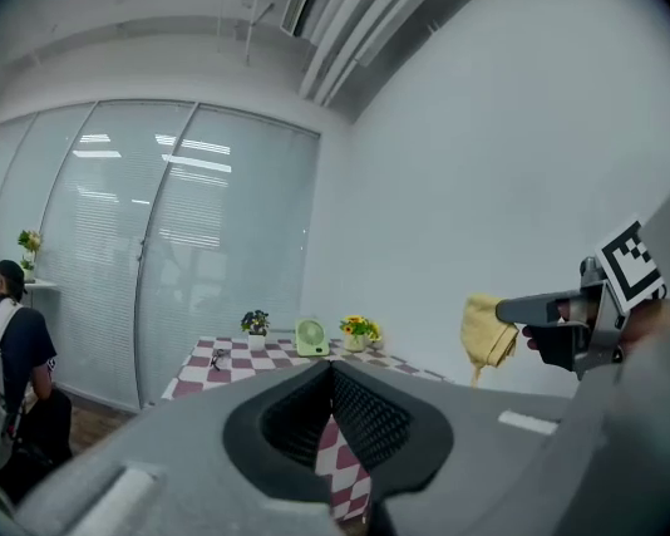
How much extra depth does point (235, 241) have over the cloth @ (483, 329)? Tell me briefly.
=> by 37.1 inches
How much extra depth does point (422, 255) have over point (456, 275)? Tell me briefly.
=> by 5.9 inches
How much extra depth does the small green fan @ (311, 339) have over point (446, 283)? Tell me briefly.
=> by 4.0 inches
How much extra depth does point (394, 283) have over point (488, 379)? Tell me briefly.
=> by 18.2 inches
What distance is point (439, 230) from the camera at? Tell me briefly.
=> The depth is 27.1 inches.
